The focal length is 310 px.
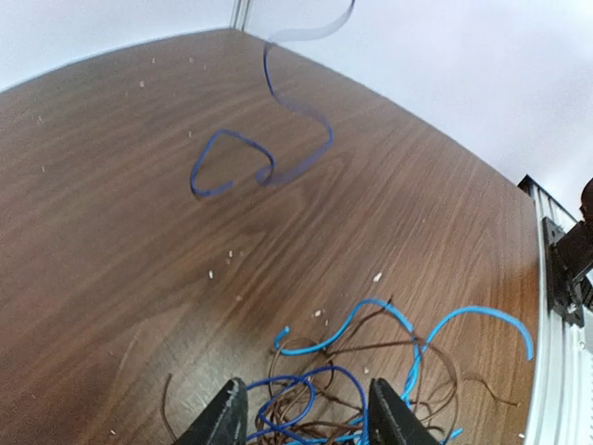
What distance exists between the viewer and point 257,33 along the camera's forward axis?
62.0 cm

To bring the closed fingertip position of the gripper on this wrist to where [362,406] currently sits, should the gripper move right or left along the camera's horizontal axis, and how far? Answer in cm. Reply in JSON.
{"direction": "right", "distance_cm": 3.5}

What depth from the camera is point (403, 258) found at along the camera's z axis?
0.259 m

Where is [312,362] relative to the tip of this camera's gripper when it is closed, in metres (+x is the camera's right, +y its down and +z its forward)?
(0.004, 0.027, 0.087)

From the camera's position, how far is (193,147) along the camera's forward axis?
27.6cm

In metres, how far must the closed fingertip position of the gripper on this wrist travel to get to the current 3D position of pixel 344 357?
0.101

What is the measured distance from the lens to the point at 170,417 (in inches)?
5.34

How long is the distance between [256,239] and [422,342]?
5.74 inches

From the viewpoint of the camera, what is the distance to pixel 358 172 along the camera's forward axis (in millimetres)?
321

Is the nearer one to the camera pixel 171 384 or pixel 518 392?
pixel 171 384

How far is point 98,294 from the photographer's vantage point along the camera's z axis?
0.543 ft

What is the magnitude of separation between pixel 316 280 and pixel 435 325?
0.334 ft

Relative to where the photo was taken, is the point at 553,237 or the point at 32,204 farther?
the point at 553,237

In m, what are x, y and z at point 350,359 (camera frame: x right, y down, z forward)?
(0.030, 0.082, 0.187)

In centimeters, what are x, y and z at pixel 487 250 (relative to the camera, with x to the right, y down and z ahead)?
(20.2, 2.1, 30.2)

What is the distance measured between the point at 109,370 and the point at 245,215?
149mm

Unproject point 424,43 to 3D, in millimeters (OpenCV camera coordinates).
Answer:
(213, -334, 456)

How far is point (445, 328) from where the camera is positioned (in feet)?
0.728

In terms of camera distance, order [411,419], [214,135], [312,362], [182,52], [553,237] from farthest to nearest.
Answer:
[182,52], [553,237], [214,135], [312,362], [411,419]

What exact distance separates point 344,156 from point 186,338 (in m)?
0.249

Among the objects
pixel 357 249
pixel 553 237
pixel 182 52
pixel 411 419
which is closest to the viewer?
pixel 411 419

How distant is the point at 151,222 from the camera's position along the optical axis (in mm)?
212

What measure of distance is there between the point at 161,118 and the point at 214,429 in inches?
12.43

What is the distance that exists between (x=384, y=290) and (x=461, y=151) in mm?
345

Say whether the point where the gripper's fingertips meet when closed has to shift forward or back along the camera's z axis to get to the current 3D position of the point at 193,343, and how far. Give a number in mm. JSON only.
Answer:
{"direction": "forward", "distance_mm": 74}

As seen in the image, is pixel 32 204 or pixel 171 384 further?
pixel 32 204

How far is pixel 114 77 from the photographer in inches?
13.05
